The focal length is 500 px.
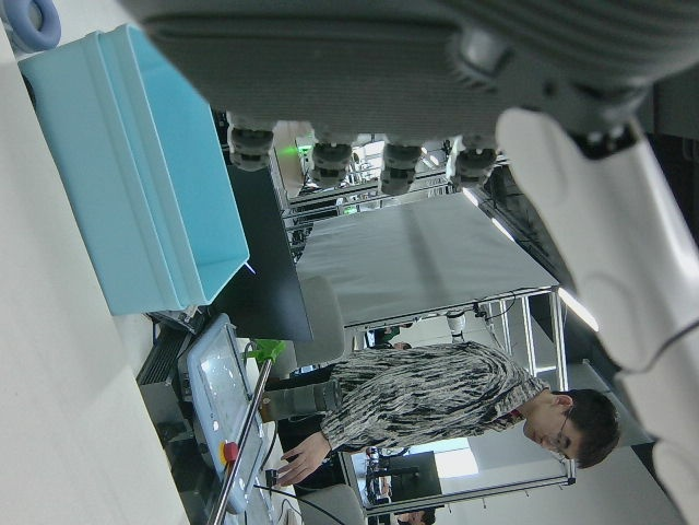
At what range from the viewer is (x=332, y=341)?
191.1cm

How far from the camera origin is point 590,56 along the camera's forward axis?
0.206ft

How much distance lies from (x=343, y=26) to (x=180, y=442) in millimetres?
849

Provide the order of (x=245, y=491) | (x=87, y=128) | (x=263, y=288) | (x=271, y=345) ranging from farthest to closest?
1. (x=271, y=345)
2. (x=263, y=288)
3. (x=245, y=491)
4. (x=87, y=128)

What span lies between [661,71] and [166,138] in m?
0.785

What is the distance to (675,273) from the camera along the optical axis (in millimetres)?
75

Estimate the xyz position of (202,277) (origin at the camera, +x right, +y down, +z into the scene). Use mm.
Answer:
(-215, 25, 732)

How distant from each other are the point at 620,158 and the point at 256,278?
2.998 ft

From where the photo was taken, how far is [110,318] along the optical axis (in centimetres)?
60.5

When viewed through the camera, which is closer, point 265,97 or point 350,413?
point 265,97

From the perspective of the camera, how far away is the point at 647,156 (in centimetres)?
7.2

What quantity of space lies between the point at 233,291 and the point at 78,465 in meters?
0.495

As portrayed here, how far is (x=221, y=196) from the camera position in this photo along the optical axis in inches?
30.94

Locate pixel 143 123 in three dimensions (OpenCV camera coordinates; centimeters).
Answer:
(-22.4, -14.8, 54.5)

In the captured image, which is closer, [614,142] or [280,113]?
[614,142]

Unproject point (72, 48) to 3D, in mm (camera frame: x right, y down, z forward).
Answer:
(-291, -221, 525)

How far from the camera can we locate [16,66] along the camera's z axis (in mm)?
523

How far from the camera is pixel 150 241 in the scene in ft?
1.892

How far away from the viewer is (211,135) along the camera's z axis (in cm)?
76.4

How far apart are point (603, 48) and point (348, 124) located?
4.3 centimetres

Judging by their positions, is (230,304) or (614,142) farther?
(230,304)

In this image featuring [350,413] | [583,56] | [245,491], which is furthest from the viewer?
[350,413]

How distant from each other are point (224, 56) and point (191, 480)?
83.0cm
